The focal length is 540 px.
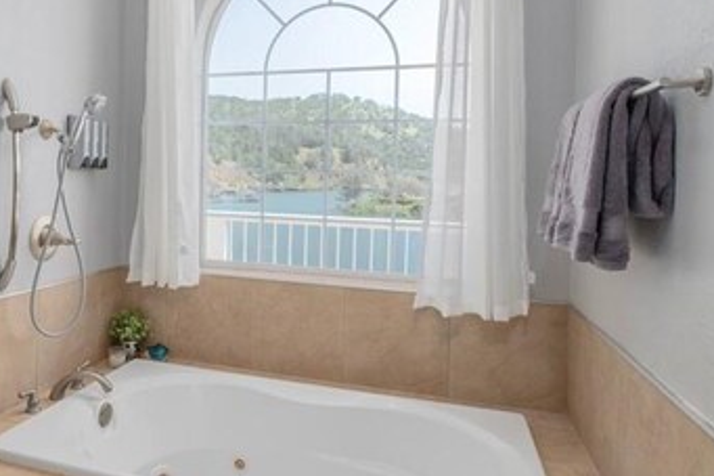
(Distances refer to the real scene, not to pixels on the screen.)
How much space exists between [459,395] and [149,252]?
4.29 feet

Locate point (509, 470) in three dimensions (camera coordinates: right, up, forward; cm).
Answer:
(40, -65, 175)

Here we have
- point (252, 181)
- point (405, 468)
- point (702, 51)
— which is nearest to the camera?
point (702, 51)

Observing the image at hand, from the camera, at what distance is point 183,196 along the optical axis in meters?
2.11

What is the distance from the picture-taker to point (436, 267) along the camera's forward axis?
203cm

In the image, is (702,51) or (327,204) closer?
(702,51)

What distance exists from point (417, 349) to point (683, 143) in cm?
120

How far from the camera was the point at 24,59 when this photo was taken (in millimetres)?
1583

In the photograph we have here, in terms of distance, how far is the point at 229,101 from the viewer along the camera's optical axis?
92.3 inches

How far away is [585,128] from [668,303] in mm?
395

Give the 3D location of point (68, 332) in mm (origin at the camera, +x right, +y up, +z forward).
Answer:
(-1100, -362, 1886)

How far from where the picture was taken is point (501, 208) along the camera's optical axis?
198 centimetres

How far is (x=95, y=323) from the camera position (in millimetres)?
2102

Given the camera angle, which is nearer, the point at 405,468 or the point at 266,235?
the point at 405,468

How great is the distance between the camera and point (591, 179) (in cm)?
125

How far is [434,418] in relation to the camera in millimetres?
2003

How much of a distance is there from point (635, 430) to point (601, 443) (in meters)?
0.30

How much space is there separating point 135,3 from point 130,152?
67cm

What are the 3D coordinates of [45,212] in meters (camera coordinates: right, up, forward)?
(-1.14, 0.09, 1.75)

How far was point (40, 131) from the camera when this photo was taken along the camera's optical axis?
1626 mm

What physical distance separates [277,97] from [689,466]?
1.79 meters

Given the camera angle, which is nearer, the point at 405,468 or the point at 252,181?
the point at 405,468

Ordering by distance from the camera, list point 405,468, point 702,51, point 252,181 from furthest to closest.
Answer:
point 252,181 → point 405,468 → point 702,51
